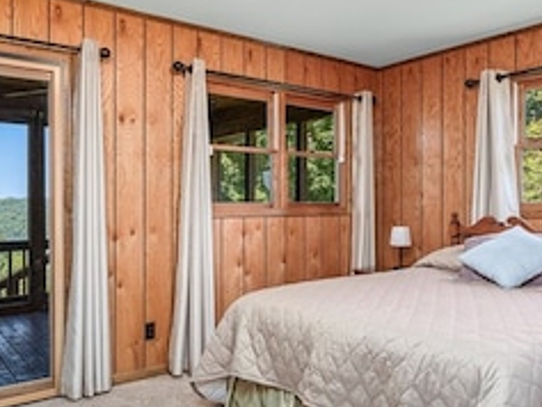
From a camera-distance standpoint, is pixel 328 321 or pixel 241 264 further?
pixel 241 264

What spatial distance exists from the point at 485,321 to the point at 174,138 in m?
2.58

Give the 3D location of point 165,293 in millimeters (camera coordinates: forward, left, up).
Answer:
(4076, 770, -658)

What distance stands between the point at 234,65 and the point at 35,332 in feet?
9.72

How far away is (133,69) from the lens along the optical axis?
3.87m

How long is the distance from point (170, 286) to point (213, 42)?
1881 mm

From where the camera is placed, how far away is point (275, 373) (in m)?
2.64

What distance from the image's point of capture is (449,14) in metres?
3.90

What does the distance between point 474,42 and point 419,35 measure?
507 millimetres

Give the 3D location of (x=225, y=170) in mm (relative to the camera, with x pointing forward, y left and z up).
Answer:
(4518, 373, 268)

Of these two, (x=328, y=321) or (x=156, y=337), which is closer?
(x=328, y=321)

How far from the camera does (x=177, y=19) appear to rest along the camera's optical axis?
4007 millimetres

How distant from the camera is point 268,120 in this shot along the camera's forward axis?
4.74 metres

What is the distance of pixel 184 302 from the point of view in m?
4.00

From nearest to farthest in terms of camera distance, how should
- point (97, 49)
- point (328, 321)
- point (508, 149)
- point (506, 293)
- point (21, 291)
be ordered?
point (328, 321), point (506, 293), point (97, 49), point (508, 149), point (21, 291)

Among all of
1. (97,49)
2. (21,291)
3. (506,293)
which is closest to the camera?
(506,293)

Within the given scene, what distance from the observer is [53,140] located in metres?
3.57

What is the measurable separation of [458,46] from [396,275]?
2139mm

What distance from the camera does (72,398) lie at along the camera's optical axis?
3.47m

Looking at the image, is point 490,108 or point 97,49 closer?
point 97,49

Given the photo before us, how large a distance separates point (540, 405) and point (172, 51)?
3.27 m

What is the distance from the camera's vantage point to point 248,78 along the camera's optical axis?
448 cm

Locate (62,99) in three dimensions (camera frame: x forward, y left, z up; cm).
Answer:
(359, 134, 67)
